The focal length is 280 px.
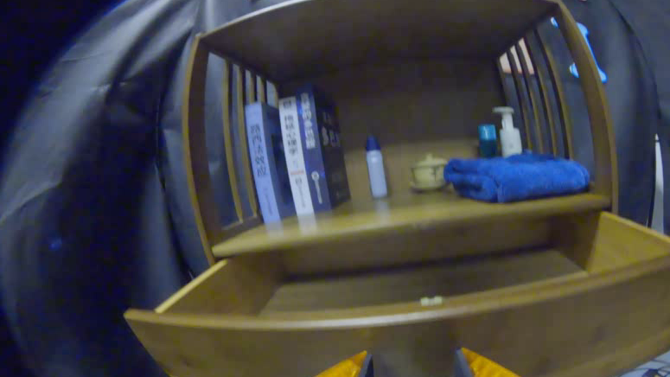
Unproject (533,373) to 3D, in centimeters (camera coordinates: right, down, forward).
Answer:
(12.0, 13.1, 10.7)

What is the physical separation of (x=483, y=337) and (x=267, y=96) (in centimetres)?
67.0

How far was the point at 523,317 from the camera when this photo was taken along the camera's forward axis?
4.24 inches

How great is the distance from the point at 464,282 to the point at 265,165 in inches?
15.39

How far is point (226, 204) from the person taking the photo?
68.7cm

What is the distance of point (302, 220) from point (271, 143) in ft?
0.603

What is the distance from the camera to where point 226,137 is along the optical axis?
440mm

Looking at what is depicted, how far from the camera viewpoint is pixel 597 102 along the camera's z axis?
0.773 feet

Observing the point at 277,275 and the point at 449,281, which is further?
the point at 277,275

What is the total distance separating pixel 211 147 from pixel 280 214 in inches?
13.93

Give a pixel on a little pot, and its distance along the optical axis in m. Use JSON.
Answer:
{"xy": [429, 172], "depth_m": 0.507}

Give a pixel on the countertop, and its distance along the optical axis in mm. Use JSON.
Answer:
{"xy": [408, 224], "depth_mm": 297}

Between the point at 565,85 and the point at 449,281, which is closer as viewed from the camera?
the point at 449,281

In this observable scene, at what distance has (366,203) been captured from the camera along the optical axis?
0.504 metres

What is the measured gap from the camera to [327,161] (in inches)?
20.67

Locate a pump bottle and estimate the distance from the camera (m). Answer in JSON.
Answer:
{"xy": [508, 131], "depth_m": 0.493}

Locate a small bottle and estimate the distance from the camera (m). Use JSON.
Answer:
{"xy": [376, 168], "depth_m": 0.542}

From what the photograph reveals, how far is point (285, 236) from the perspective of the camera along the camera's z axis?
0.345 meters

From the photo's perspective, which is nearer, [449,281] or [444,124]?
[449,281]

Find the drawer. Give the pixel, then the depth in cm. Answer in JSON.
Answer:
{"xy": [598, 319], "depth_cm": 9.5}

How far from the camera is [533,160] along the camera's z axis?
1.172 ft

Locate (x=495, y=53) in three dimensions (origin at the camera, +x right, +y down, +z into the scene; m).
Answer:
(0.337, -0.403, 0.530)

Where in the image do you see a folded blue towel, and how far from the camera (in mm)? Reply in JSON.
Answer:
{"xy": [519, 176], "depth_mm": 287}
